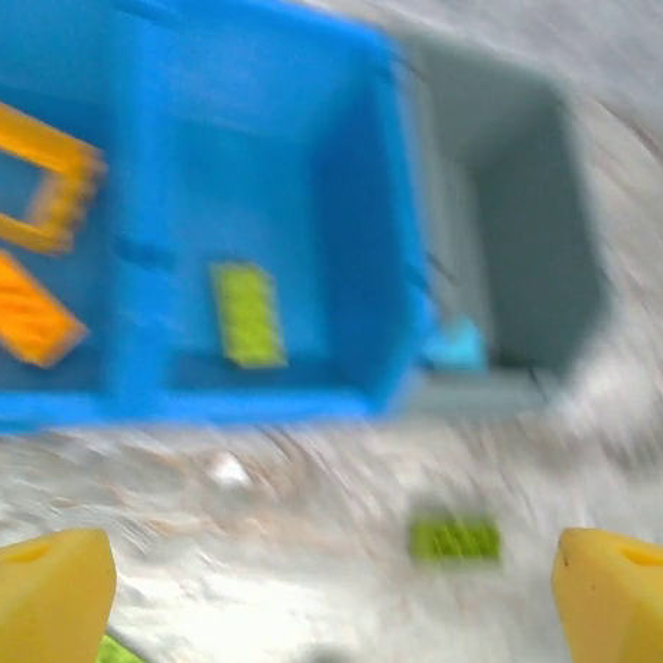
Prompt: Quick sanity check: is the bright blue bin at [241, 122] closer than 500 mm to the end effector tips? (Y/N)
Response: Y

